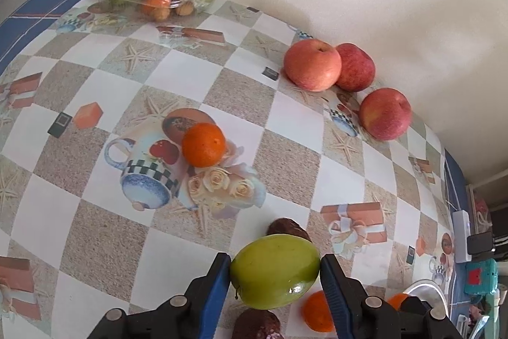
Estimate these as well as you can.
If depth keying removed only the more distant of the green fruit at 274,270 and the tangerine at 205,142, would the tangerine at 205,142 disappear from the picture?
yes

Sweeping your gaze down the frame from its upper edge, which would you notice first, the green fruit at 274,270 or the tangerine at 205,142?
the tangerine

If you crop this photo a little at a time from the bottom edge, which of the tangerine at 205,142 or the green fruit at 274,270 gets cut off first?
the green fruit

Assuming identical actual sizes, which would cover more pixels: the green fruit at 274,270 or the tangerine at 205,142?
the green fruit

